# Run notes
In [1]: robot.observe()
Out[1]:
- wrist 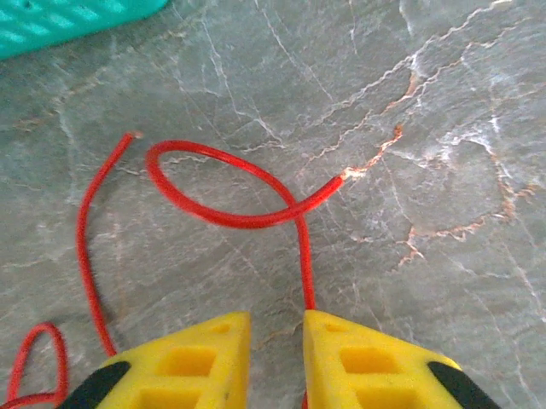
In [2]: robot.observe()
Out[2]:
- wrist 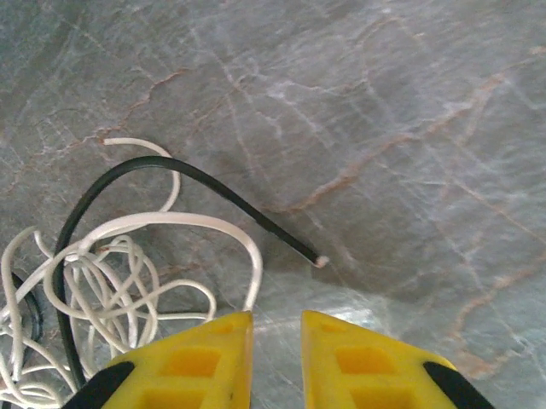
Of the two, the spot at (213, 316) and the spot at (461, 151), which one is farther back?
the spot at (213, 316)
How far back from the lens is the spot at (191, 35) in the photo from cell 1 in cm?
roughly 12.7 centimetres
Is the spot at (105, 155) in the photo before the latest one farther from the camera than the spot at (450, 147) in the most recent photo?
yes
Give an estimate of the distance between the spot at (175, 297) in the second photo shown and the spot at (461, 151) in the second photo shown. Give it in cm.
roughly 10.5 centimetres
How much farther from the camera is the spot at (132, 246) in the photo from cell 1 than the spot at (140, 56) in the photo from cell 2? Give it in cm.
2.2 centimetres
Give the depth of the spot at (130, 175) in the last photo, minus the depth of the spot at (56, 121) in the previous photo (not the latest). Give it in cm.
-2.1 centimetres
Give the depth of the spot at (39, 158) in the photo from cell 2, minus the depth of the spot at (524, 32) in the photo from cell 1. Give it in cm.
2.0 centimetres
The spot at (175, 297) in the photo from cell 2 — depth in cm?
roughly 12.3 centimetres
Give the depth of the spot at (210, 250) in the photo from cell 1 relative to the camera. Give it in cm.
roughly 12.0 centimetres
